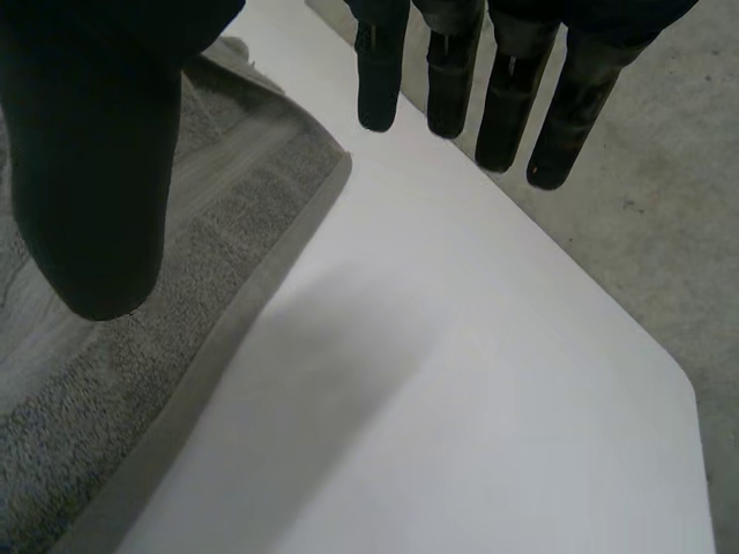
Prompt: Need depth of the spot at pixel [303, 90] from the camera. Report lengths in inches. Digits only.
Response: 20.2

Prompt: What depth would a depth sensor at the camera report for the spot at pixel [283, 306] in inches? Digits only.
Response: 11.3

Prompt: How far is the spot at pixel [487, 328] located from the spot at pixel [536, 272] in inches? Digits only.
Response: 7.4

